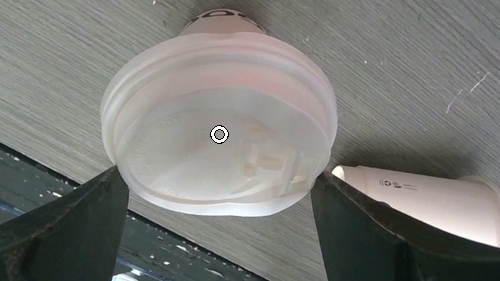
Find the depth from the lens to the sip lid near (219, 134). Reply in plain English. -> The depth is 4.9 inches.
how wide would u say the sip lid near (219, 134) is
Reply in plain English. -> 3.2 inches or so.
